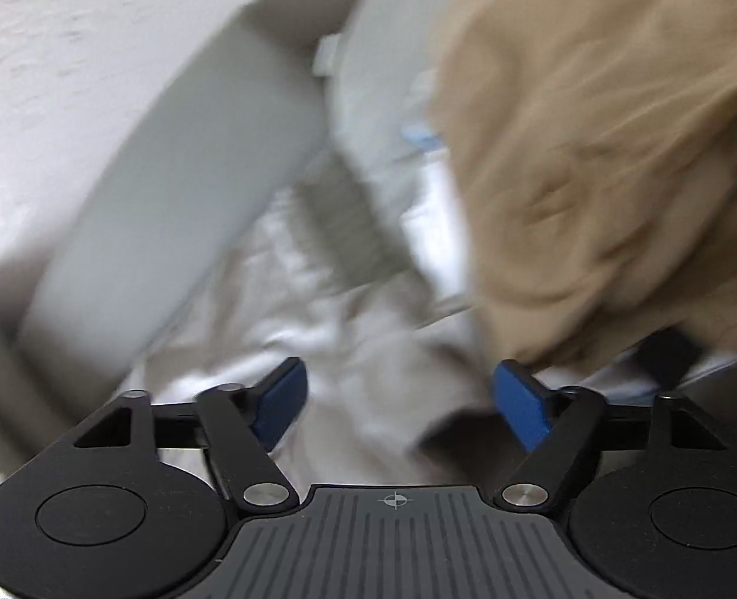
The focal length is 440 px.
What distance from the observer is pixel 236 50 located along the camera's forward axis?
1.875 ft

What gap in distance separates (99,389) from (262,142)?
2.138 feet

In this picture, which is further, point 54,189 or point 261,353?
point 54,189

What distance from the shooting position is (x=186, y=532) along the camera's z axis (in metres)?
0.051

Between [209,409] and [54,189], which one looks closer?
[209,409]

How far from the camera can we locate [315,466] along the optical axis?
0.292 metres

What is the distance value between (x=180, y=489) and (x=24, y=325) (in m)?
1.056

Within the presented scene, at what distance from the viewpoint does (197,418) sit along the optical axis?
86 mm

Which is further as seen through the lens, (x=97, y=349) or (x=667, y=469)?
(x=97, y=349)

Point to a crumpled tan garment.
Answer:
(627, 133)

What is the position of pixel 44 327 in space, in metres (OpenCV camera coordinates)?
(-0.720, 0.071, 0.784)

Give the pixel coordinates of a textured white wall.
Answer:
(39, 15)

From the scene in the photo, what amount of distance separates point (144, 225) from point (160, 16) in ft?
1.191

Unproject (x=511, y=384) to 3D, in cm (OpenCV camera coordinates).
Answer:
(3.7, 2.2, 11.0)

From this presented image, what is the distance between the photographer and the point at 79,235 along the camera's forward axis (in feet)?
2.287

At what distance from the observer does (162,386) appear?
0.590 m

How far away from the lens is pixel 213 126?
2.011 feet

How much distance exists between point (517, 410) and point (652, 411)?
0.116 feet

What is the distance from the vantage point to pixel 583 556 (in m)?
0.045
